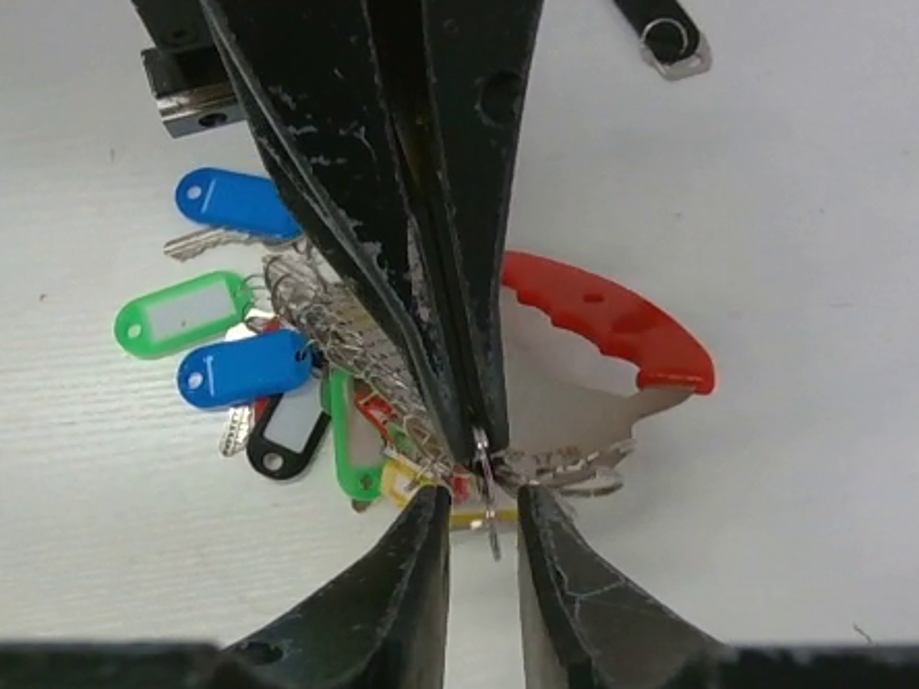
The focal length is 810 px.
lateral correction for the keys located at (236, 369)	left: 85mm
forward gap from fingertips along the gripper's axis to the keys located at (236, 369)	102mm
